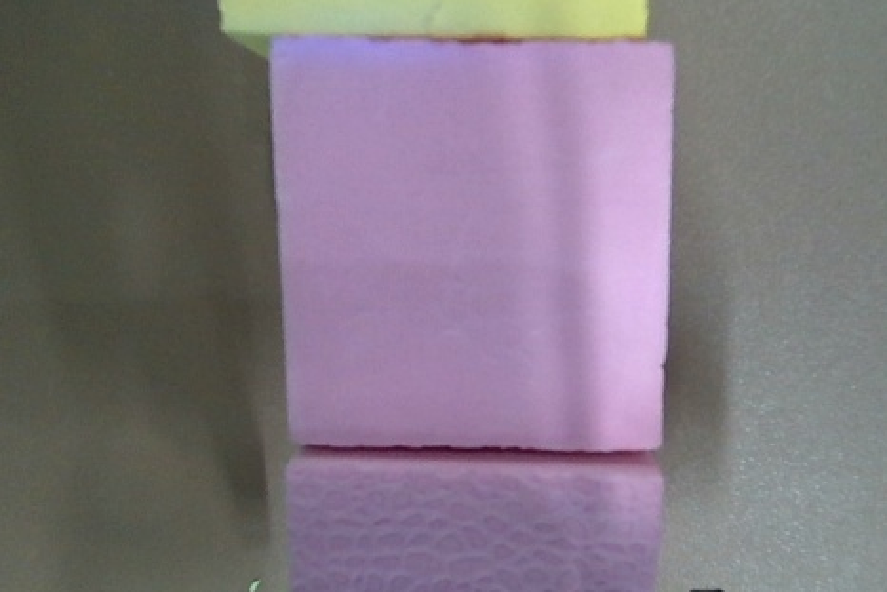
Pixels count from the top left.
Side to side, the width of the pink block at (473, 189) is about 58 millimeters.
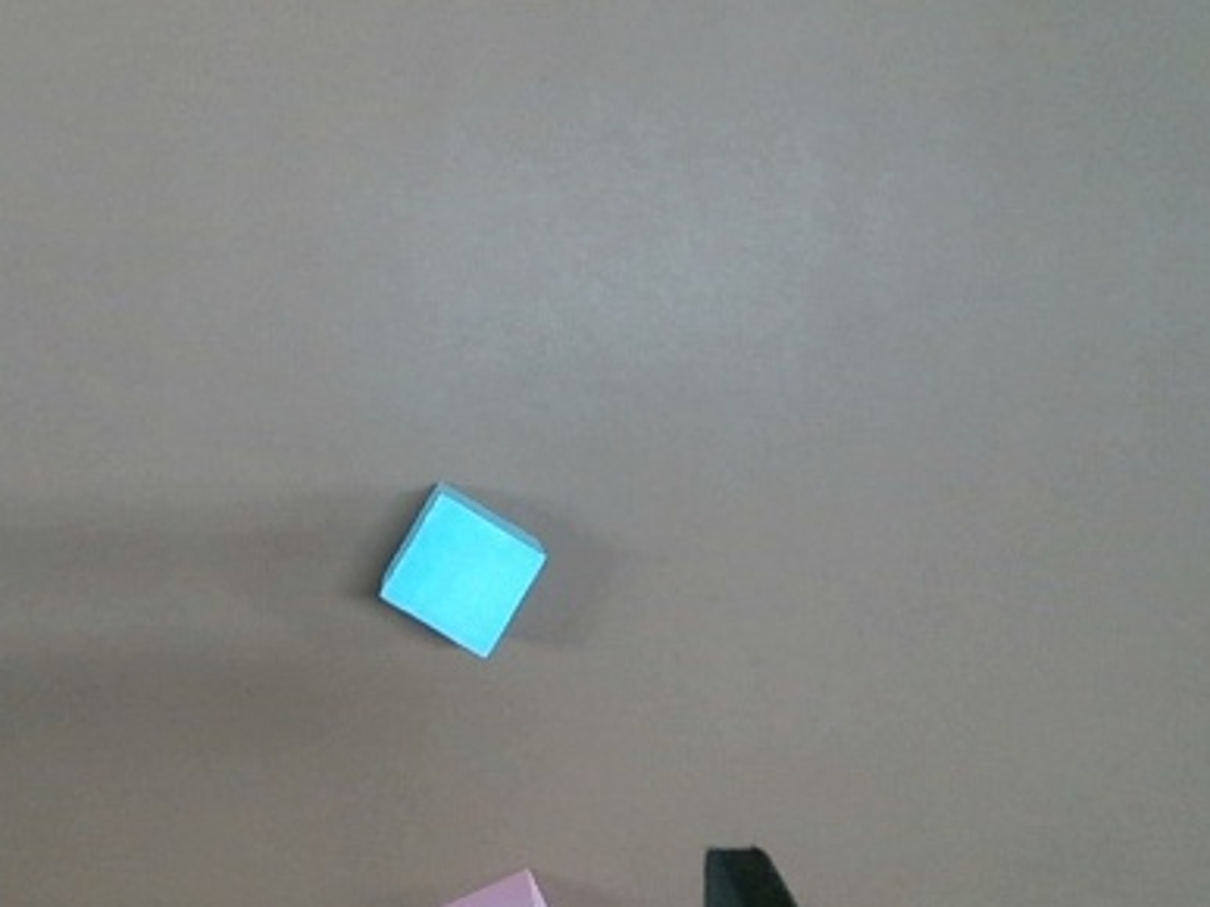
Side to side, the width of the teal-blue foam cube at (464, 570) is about 63 millimeters.
